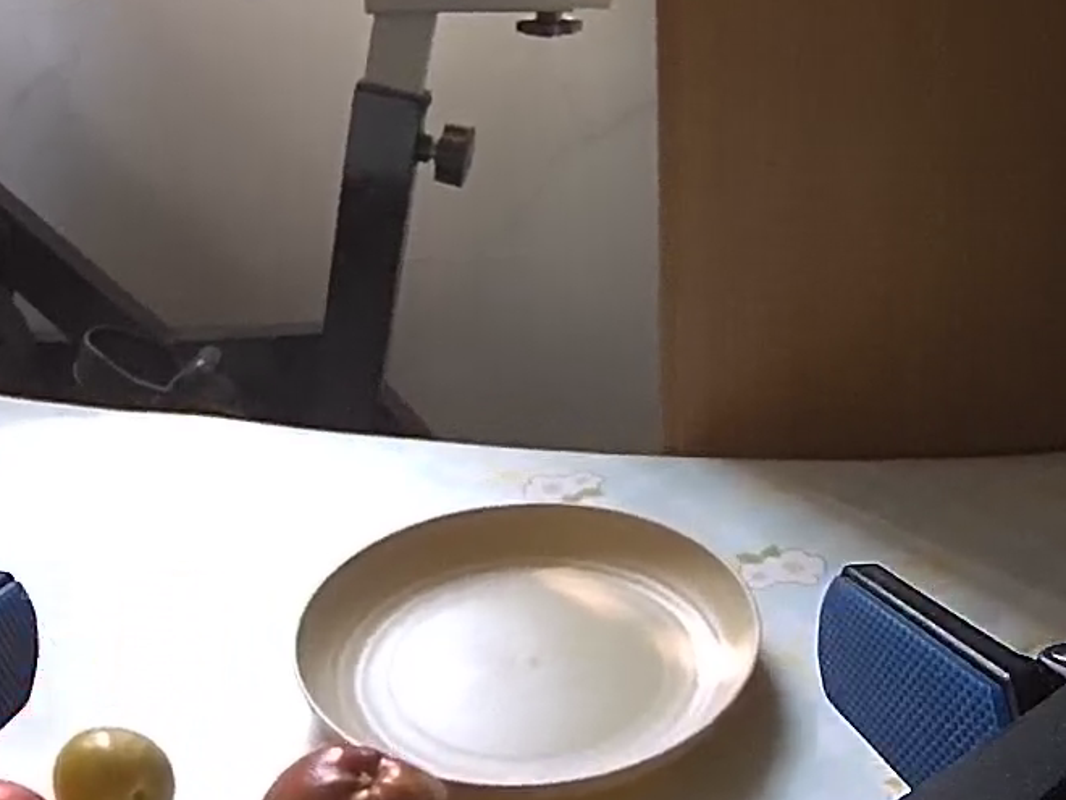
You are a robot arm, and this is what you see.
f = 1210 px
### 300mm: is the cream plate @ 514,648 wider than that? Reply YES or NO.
NO.

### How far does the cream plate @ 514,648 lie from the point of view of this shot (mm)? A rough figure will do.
511

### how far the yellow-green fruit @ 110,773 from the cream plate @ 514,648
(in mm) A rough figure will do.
188

